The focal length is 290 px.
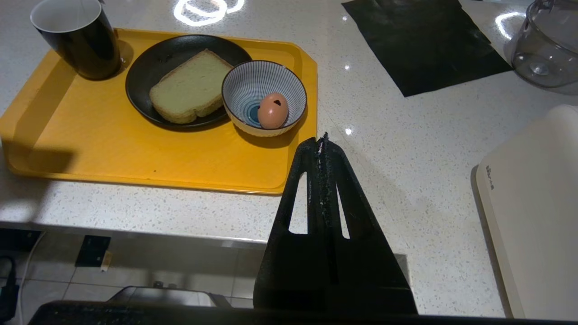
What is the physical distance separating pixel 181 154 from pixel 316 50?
29.8cm

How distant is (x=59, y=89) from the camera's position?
42.5cm

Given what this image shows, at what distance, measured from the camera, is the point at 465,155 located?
0.42 meters

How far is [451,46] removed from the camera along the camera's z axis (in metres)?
0.55

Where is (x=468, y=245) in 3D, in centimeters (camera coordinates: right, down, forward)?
(21.9, 9.8, 35.1)

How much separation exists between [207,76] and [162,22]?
189mm

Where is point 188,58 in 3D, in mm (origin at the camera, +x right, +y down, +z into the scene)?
(-165, -173, 473)

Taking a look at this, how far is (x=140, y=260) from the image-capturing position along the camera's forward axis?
1.09m

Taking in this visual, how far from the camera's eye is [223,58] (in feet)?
1.55

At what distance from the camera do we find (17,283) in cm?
104.8

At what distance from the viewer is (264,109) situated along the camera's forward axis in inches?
14.47

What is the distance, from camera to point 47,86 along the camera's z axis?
16.19 inches

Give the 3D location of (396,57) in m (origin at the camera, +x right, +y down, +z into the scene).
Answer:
(0.193, -0.193, 0.518)

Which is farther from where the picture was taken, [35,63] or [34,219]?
[35,63]

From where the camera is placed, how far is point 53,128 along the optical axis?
15.66 inches

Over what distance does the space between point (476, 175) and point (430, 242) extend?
0.384ft

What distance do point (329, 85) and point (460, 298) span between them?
33.8 cm

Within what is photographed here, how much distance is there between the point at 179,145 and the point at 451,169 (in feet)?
1.24

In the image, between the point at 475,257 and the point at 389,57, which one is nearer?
the point at 475,257

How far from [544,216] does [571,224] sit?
0.081ft
